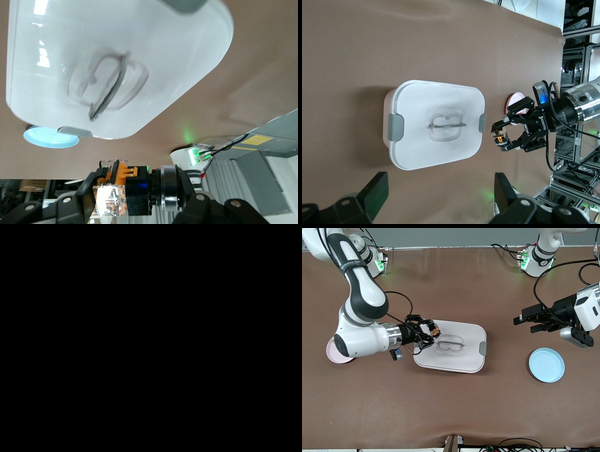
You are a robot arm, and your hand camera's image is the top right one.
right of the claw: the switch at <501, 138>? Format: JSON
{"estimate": true}
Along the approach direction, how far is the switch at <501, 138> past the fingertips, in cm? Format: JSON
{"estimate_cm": 31.8}
